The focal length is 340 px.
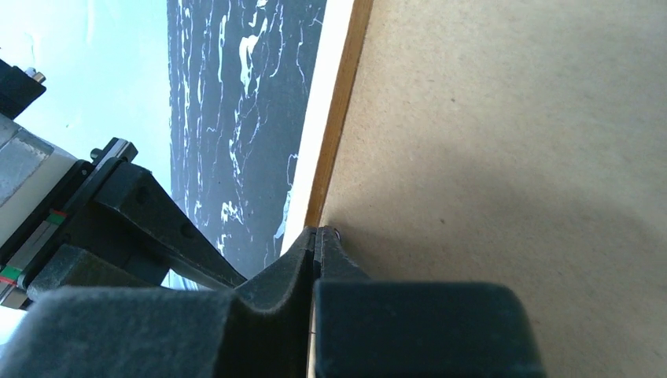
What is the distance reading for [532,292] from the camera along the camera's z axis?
0.083 meters

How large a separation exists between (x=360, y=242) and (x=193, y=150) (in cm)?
31.5

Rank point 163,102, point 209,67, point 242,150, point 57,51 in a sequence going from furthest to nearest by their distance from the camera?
point 163,102 → point 57,51 → point 209,67 → point 242,150

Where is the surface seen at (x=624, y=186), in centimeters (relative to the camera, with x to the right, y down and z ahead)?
(5.6, -0.1, 6.5)

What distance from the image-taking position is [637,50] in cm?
6.1

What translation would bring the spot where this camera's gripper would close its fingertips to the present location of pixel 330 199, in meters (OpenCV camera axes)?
(0.006, -0.014, 0.000)

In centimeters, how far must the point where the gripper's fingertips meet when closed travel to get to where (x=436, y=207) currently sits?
6.1

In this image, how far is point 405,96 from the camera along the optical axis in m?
0.106

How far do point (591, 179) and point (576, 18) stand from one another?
0.033 meters

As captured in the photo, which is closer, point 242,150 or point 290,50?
point 290,50

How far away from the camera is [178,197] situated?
518mm

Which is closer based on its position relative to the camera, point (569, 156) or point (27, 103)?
point (569, 156)

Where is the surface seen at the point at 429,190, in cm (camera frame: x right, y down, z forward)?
(2.9, -0.1, 10.4)

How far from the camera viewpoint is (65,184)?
0.141 m

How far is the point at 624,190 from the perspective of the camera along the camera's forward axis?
2.57 inches

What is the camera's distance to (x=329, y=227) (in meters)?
0.150

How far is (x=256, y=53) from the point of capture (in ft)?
0.716

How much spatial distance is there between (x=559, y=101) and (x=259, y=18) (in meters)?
0.186

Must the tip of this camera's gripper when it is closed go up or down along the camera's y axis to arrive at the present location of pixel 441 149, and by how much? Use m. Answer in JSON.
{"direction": "up", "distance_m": 0.030}

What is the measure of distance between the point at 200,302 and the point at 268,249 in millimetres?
219

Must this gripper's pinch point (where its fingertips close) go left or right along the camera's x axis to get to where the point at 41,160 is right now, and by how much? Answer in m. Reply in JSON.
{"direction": "left", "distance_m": 0.080}

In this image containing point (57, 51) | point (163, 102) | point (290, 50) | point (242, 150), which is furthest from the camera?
point (163, 102)

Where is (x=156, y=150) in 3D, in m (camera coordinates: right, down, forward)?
(-0.291, -0.069, 0.555)

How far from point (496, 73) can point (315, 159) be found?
3.03 inches

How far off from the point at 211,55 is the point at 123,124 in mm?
297

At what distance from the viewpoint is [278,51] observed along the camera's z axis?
7.59 inches
